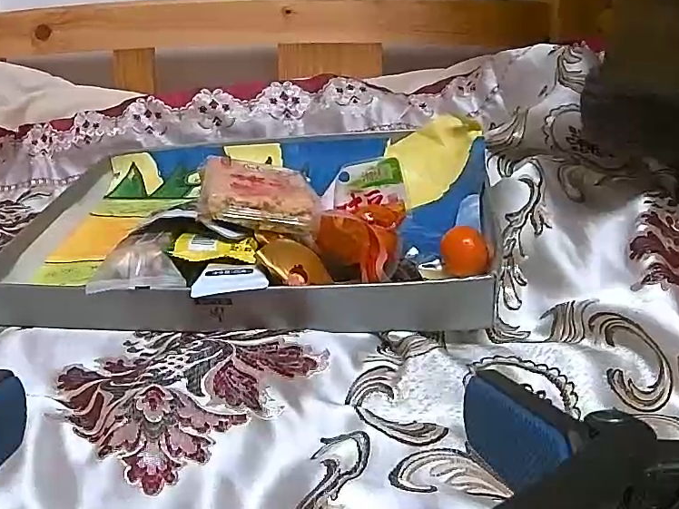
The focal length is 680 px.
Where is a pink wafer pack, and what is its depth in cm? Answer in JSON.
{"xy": [256, 193], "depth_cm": 44.8}
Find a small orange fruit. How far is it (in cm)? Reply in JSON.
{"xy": [467, 248], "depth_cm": 41.1}
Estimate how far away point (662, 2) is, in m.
0.350
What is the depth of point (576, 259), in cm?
41.1
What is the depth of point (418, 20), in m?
0.741
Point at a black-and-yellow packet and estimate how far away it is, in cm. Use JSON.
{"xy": [215, 255], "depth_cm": 42.5}
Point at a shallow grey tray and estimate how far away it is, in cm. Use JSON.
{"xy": [238, 307], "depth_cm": 40.6}
